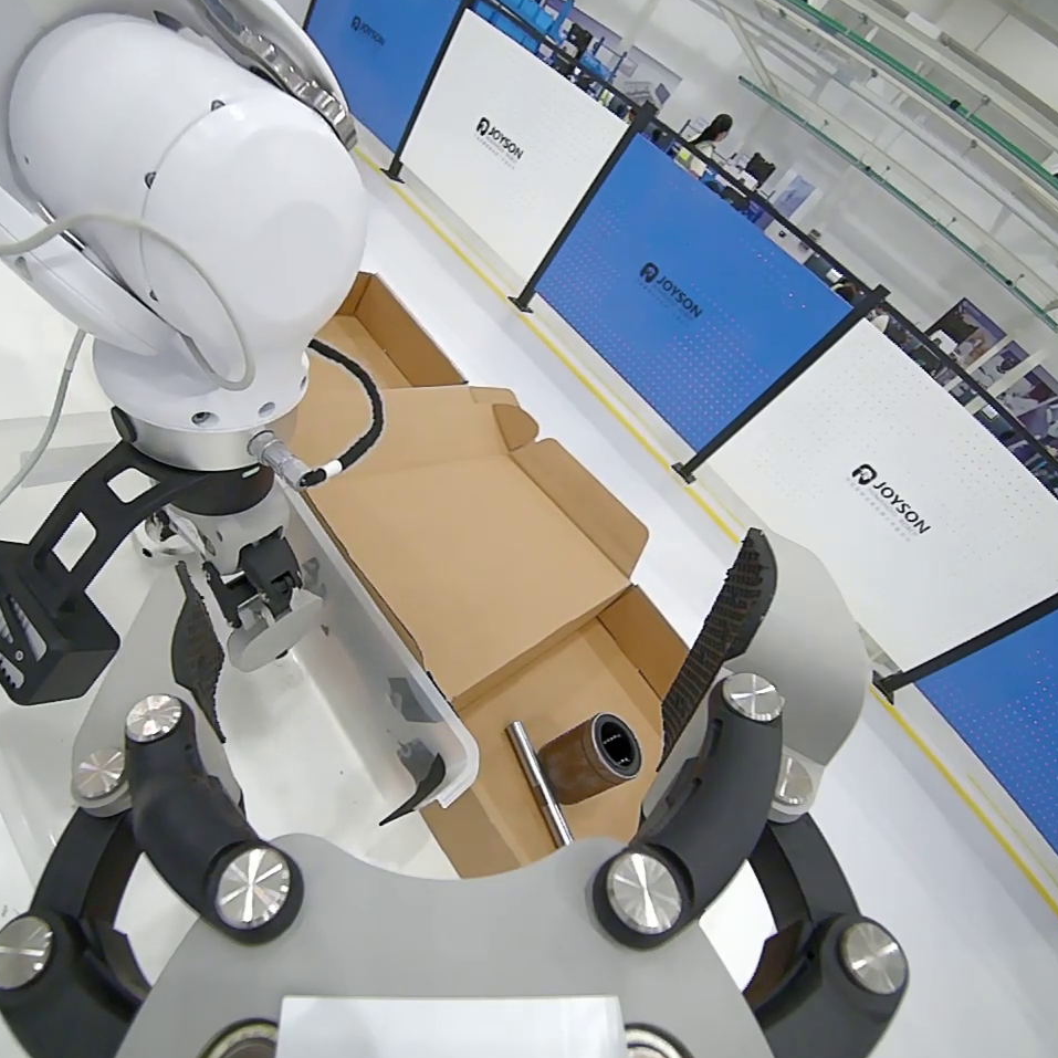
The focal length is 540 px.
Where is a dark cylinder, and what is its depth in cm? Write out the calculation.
Location: (590, 760)
Edges: (548, 779), (634, 736)
Size in pixels = √((634 - 548)² + (779 - 736)²) = 96 px
Real size ≈ 7.4 cm
Depth = focal length · real size / size in pixels = 540 · 7.4 / 96 = 41.6 cm
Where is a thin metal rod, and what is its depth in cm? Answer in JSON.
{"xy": [517, 735], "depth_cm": 43.2}
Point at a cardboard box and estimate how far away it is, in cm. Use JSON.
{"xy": [488, 544], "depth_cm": 49.3}
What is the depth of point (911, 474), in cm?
221.5
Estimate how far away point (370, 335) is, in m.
0.720
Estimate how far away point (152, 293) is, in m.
0.154
